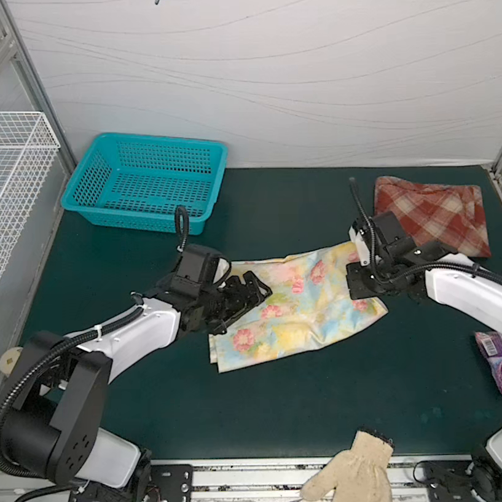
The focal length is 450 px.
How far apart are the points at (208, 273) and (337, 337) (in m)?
0.309
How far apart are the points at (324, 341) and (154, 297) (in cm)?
38.4
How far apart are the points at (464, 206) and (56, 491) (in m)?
1.008
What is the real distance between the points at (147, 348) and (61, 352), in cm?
12.6
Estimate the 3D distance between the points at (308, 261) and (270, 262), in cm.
9.1
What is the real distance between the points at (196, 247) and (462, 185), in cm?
75.4
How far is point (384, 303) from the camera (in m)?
0.883
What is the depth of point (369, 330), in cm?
87.1
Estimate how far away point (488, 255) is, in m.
1.048
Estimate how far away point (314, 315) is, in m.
0.935
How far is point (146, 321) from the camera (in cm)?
58.6
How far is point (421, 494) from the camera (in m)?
0.755
